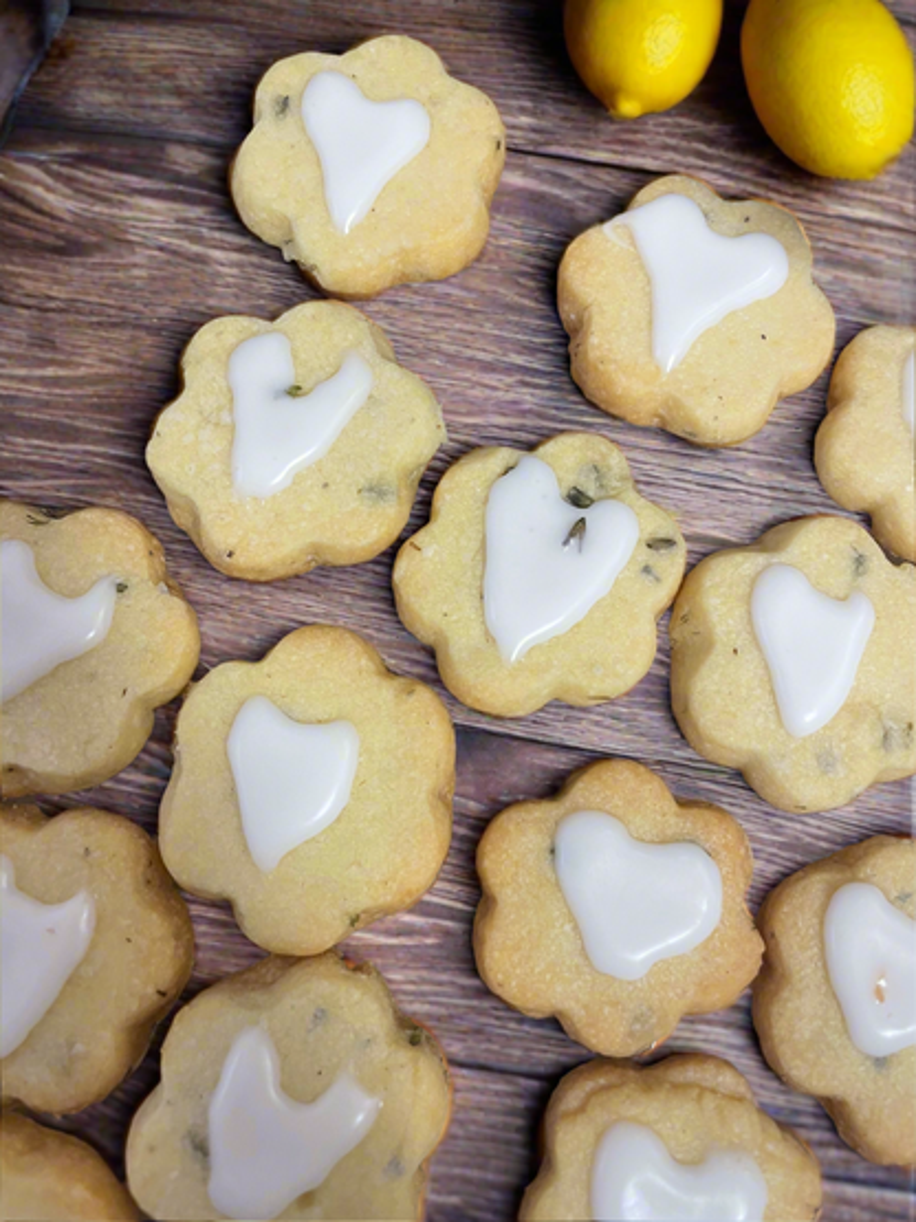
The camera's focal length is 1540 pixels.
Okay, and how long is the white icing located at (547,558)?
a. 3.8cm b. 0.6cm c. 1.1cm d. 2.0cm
a.
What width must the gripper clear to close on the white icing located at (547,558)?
2.7cm
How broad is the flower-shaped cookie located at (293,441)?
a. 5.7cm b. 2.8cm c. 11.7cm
a.
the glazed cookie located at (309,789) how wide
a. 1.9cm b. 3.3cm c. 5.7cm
c.
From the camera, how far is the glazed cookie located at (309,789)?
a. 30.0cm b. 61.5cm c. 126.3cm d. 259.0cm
a.
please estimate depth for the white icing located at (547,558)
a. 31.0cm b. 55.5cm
a.
